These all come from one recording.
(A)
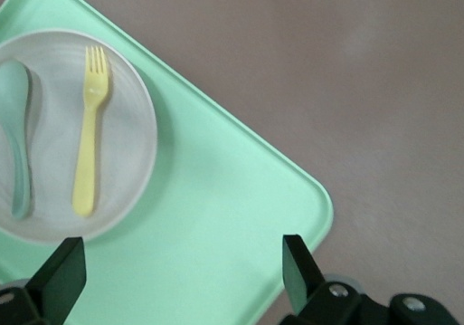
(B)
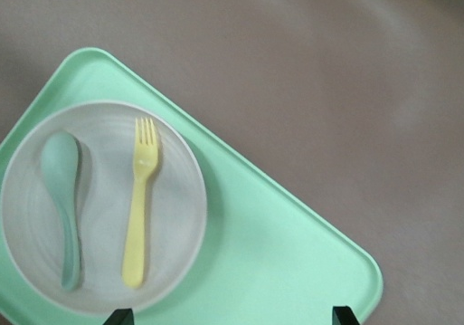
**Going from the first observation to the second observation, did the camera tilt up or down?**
up

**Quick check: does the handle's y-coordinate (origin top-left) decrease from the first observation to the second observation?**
no

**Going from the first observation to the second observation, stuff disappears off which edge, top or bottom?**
bottom

